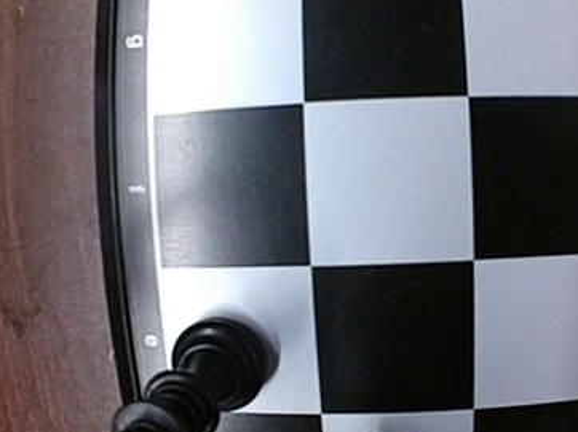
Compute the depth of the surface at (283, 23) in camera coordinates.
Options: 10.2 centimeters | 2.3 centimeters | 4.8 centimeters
10.2 centimeters
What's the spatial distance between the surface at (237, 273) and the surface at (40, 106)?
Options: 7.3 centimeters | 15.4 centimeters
7.3 centimeters
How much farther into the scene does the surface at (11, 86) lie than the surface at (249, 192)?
2.8 centimeters.
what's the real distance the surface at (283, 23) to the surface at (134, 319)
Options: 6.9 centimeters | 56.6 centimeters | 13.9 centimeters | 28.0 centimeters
6.9 centimeters
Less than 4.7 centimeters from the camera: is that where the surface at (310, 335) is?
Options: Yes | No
No
